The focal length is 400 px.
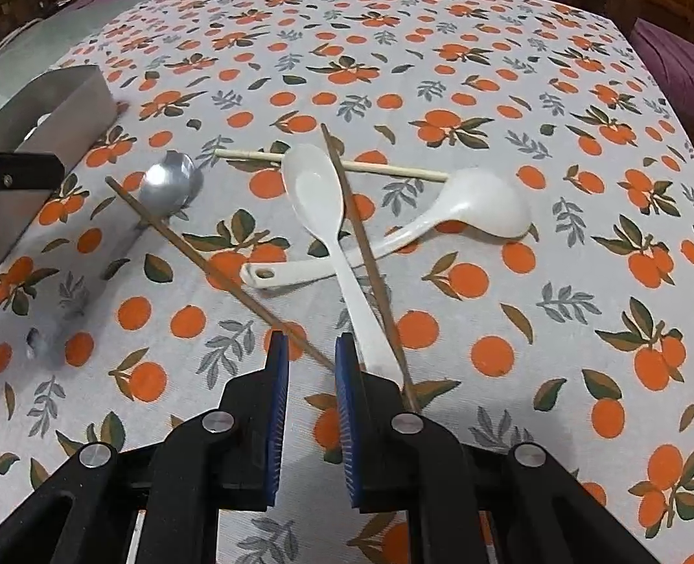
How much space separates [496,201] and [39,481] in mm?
289

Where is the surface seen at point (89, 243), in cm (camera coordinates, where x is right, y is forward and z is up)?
(-17.2, 22.6, 2.3)

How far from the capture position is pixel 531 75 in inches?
12.49

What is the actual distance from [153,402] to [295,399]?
7.0 cm

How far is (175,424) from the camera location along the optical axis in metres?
0.165

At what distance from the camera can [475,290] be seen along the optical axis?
7.83 inches

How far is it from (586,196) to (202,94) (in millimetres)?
325

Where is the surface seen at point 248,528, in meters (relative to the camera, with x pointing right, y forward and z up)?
(-0.038, 0.141, -0.104)

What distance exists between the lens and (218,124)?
0.285 metres

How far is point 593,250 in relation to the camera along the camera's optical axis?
0.685 feet

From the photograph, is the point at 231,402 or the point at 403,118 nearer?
the point at 231,402

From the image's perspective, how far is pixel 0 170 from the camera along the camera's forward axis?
0.437 feet

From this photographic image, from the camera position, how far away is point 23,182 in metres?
0.150

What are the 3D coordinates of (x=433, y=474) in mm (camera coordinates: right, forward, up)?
(16, 66, -35)

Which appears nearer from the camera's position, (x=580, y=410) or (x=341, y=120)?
(x=580, y=410)

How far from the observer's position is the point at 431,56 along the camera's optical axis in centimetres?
33.5

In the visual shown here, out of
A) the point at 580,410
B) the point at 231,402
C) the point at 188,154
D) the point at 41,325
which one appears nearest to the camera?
the point at 231,402

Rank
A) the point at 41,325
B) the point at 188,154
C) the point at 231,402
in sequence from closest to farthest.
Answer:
the point at 231,402 < the point at 41,325 < the point at 188,154

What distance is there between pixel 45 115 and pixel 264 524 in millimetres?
409

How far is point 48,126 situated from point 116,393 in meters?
0.223

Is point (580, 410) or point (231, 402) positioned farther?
point (580, 410)

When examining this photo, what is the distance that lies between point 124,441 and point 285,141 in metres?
0.219

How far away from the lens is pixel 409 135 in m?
0.267
